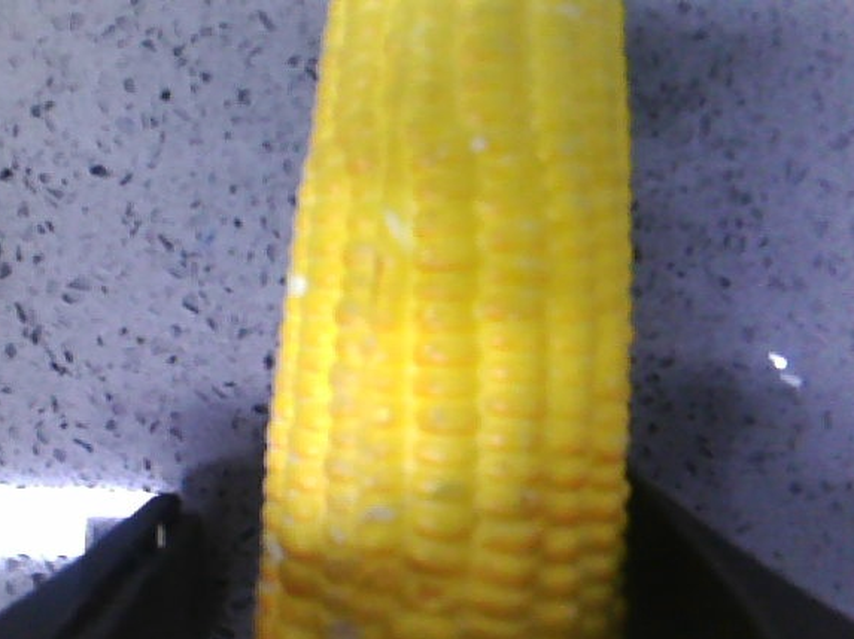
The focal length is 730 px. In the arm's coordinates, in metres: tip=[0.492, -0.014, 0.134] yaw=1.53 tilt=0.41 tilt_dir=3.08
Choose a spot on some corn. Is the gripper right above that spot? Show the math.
Corn: at (449, 373)
Spot straight below the gripper: (403, 541)
Gap right in the image ≈ 0.005 m
Gap up in the image ≈ 0.026 m
Image right, in the arm's axes = (cos(yaw), sin(yaw)) = (cos(1.53), sin(1.53)) = (0.041, 0.999)
Image up, in the arm's axes = (-sin(yaw), cos(yaw)) = (-0.999, 0.041)
Move = gap right · image right + gap up · image up = 0.005 · (0.041, 0.999) + 0.026 · (-0.999, 0.041) = (-0.026, 0.006) m
Target = tip + move = (0.492, -0.014) + (-0.026, 0.006) = (0.466, -0.008) m
Length of the move = √((-0.026)² + 0.006²) = 0.027 m
Lined up (within 0.02 m)? 0.027 ≥ 0.02, so no
